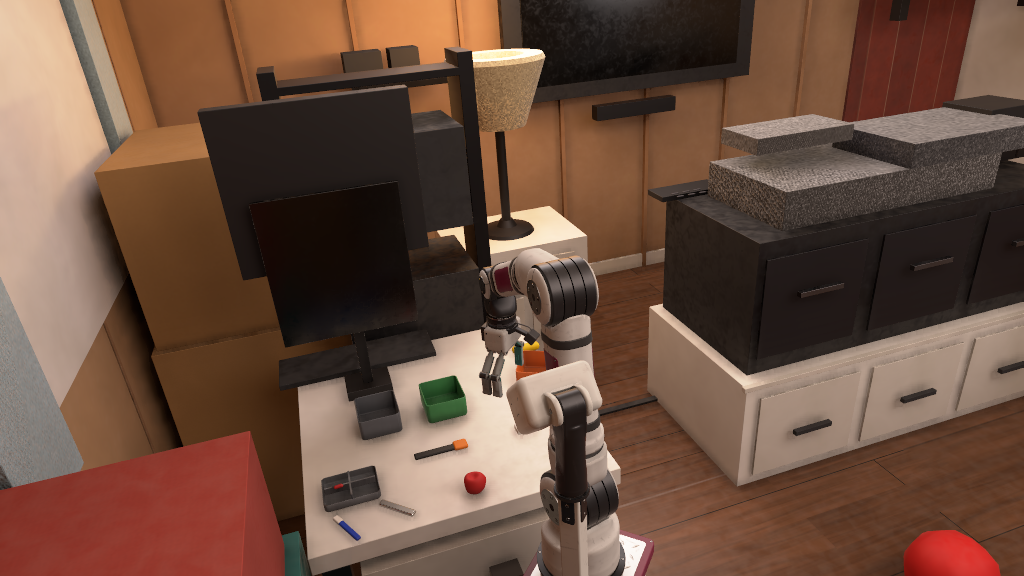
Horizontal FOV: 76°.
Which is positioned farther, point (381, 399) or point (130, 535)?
point (381, 399)

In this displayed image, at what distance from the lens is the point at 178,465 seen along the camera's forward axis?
3.863ft

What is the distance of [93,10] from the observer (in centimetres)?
231.3

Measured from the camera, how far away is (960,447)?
8.614 ft

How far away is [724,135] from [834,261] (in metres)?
0.623

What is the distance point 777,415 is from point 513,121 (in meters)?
1.577

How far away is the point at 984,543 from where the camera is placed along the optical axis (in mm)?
2203

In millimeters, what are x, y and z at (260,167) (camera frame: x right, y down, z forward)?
(-599, -287, 1563)

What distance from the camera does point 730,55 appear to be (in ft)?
12.573

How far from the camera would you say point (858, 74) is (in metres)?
4.334

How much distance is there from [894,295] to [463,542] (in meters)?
1.896

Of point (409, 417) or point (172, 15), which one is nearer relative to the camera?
point (409, 417)

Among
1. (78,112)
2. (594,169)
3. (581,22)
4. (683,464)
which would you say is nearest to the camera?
(78,112)

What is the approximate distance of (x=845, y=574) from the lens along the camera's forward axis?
2132mm

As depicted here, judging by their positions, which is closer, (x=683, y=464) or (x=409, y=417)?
(x=409, y=417)

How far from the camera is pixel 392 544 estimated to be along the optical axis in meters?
1.441

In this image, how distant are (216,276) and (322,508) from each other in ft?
3.122

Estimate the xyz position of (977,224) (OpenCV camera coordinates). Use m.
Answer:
(1.746, -0.238, 2.462)

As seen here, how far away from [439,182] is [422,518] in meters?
1.029

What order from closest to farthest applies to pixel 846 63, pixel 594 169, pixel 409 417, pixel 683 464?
pixel 409 417
pixel 683 464
pixel 594 169
pixel 846 63

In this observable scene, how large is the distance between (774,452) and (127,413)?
222.3 cm

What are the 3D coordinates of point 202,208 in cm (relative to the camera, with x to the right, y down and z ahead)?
(-94.9, -24.4, 201.2)

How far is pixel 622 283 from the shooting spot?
418.1 centimetres
